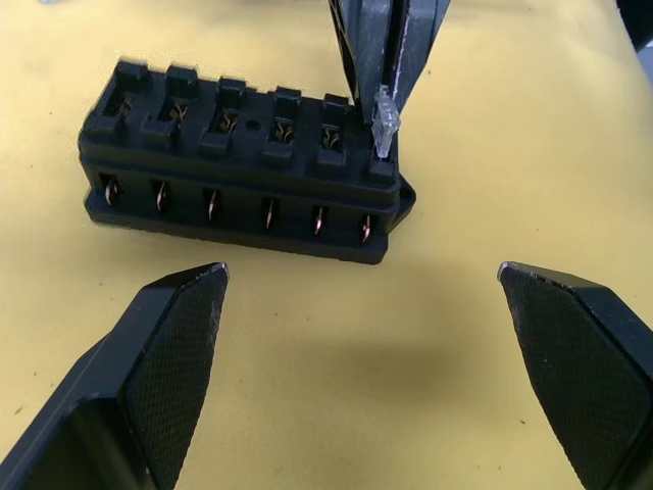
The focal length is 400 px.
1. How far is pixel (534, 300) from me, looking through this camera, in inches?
It's roughly 3.4 in from the lens.
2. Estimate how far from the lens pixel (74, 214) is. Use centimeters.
Depth: 12.5 cm.
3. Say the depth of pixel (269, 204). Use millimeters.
It's about 117 mm away.
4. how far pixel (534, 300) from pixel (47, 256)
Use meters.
They're about 0.131 m apart.
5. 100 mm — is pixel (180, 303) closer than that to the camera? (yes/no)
yes
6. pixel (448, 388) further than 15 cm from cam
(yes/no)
no
